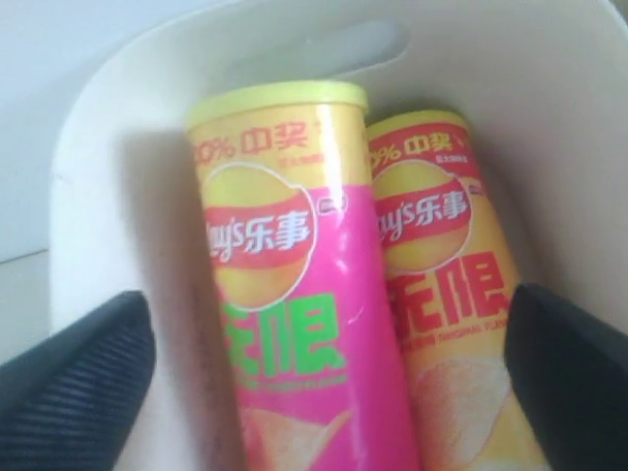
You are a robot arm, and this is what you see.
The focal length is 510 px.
(1) The circle bin at x=554, y=83: how do the jaws need to move on all three axes to get there in millimetres?
Solution: 75 mm to the right, 56 mm up, 80 mm forward
